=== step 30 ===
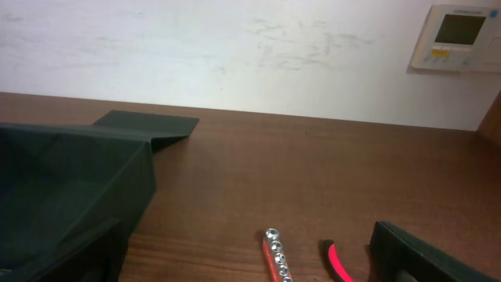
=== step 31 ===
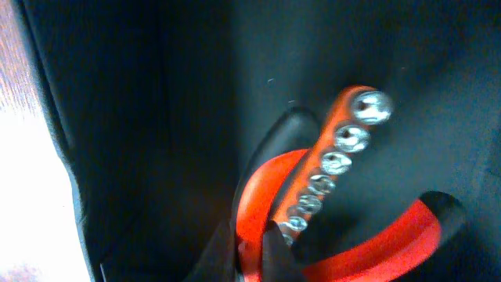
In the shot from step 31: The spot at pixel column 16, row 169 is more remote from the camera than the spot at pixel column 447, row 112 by 0.027 metres.
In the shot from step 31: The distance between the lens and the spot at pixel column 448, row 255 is 0.149 metres.
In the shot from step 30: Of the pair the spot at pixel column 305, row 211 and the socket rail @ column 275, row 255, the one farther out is the spot at pixel column 305, row 211.
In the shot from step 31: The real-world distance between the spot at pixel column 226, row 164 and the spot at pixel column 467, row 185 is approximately 0.135 metres.
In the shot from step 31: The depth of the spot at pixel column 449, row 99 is 0.130 metres.
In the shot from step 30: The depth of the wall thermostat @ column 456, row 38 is 0.514 metres.
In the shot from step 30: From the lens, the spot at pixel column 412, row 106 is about 0.600 metres away.
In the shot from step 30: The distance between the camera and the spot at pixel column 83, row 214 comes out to 0.210 metres.
